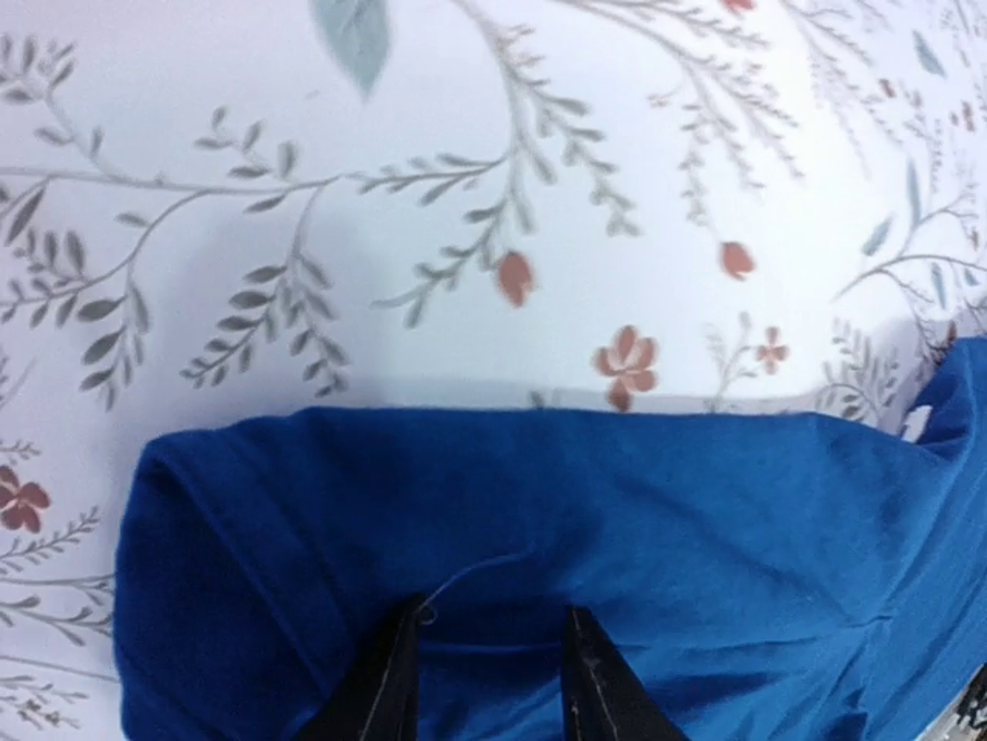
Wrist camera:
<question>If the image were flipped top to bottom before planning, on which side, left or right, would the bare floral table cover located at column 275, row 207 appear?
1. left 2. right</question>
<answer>1</answer>
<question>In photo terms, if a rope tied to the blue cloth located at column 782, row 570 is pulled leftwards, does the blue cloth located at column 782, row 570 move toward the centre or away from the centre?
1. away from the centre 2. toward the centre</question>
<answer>2</answer>
